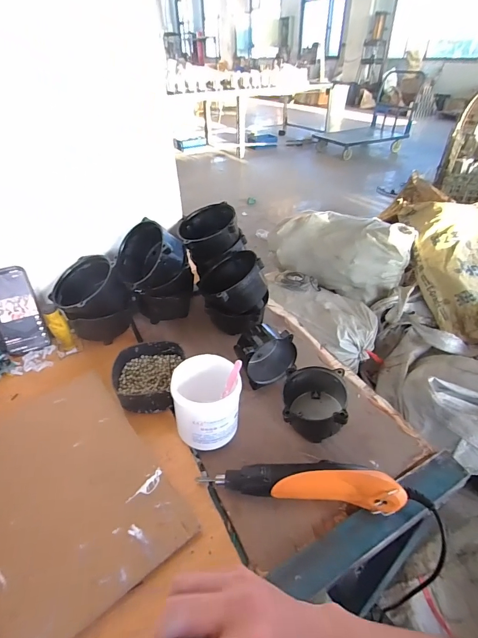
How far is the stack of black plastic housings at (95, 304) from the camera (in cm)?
66.7
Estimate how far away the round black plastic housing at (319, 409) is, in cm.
52.4
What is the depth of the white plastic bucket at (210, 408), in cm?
49.9
